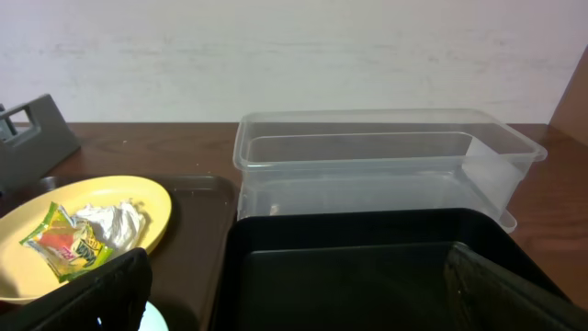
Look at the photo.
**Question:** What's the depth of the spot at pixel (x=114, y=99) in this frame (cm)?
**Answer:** 59.2 centimeters

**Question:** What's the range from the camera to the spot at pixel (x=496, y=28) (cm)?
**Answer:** 53.9 centimeters

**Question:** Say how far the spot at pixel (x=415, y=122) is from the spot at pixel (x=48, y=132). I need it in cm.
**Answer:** 54.8 centimeters

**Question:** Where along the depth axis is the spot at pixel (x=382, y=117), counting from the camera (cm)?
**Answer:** 39.7 centimeters

